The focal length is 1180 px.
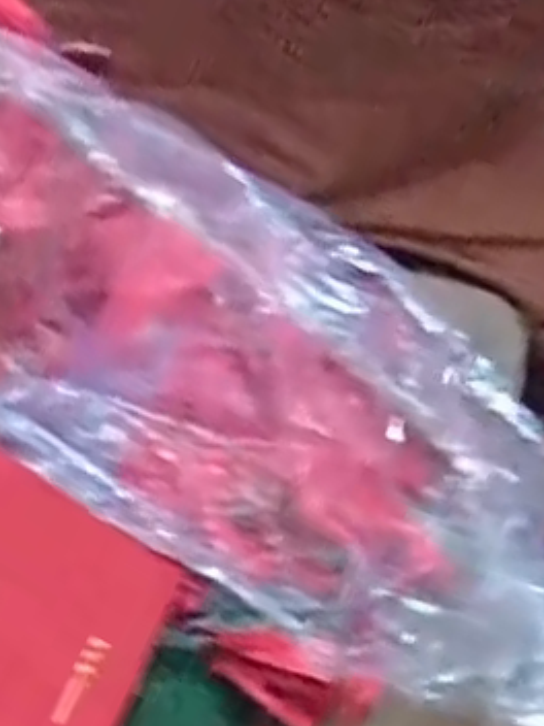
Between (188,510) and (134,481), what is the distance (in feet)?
0.09

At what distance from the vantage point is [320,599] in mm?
553

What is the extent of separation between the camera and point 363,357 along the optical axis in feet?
1.78

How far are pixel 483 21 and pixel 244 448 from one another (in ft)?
1.71

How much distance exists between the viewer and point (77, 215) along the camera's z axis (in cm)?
58.3

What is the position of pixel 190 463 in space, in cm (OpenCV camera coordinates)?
(-3.6, 4.4, 51.3)

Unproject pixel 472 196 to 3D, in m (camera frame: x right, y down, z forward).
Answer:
(0.132, -0.109, 0.828)

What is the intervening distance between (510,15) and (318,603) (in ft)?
1.76

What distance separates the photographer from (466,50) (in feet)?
3.14

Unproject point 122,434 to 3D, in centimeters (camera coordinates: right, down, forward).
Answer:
(-6.5, 3.1, 50.8)

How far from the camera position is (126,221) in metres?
0.58

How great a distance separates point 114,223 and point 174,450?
0.428 ft

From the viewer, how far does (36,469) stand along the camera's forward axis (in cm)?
49.4

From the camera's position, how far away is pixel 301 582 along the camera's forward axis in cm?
55.2

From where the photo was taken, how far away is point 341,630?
555 millimetres

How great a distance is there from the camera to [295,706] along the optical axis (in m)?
0.52

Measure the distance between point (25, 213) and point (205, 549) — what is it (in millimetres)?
196

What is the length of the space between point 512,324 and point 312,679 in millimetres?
264
